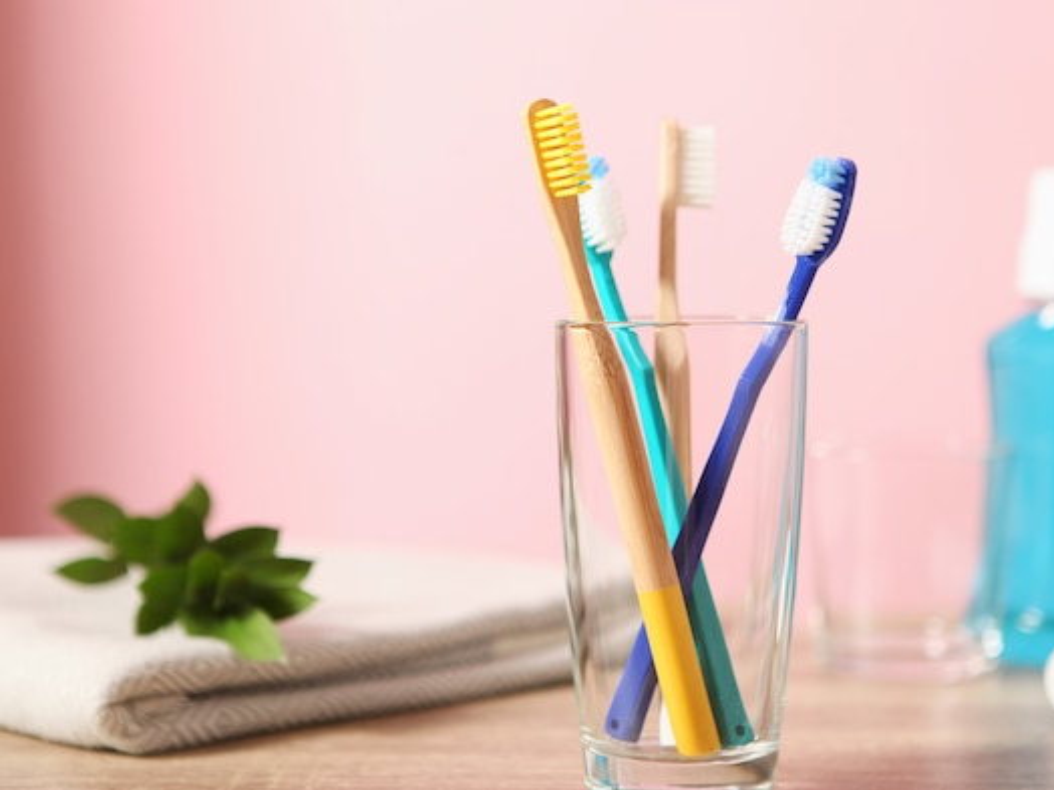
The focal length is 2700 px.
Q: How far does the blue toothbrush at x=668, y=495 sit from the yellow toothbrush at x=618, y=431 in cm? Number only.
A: 2.4
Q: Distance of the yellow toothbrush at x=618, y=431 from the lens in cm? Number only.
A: 73.8
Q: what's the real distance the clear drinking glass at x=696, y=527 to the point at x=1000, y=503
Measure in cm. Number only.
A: 28.0
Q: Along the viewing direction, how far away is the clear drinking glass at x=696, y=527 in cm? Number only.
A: 74.6
